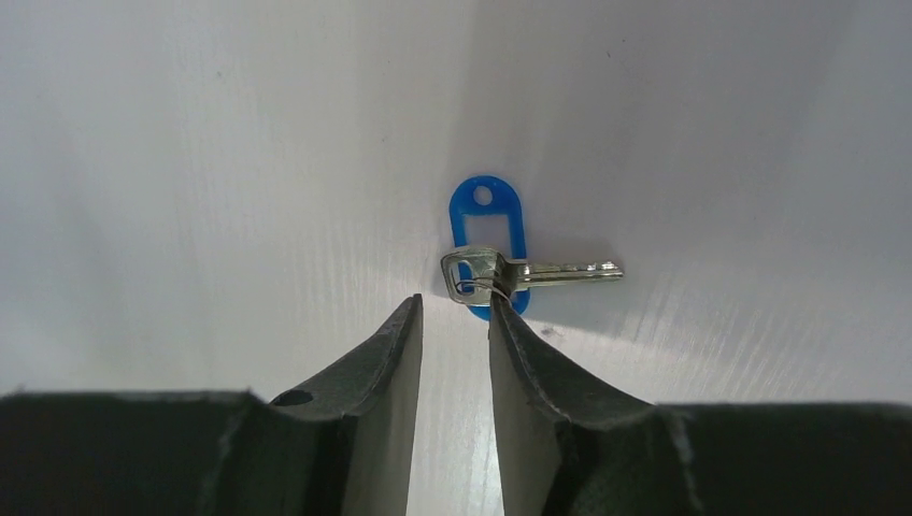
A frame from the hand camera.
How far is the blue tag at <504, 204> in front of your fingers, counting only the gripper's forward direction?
0.020m.
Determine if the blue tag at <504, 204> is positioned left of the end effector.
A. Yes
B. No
B
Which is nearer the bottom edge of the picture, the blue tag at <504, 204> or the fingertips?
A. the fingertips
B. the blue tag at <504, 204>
A
